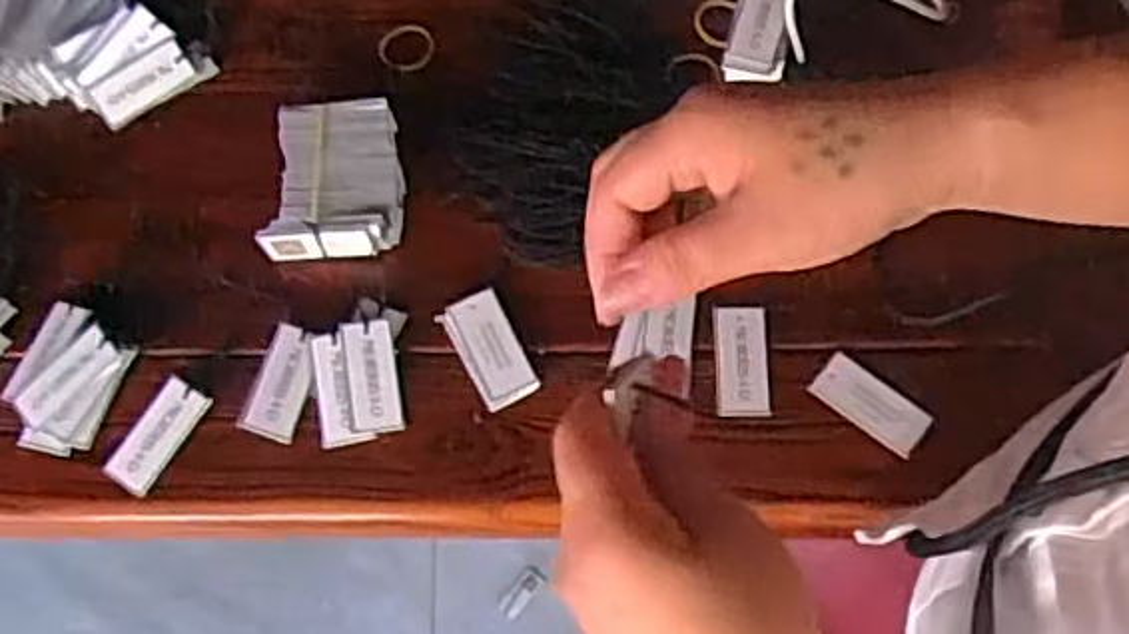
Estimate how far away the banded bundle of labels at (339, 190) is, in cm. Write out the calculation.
Edges: (330, 102), (330, 258)
True span ≈ 8.4 cm
Span in pixels = 258 - 102 = 156 px
Focal length ≈ 1110 px
Depth = focal length · true span / span in pixels = 1110 · 8.4 / 156 = 59.8 cm
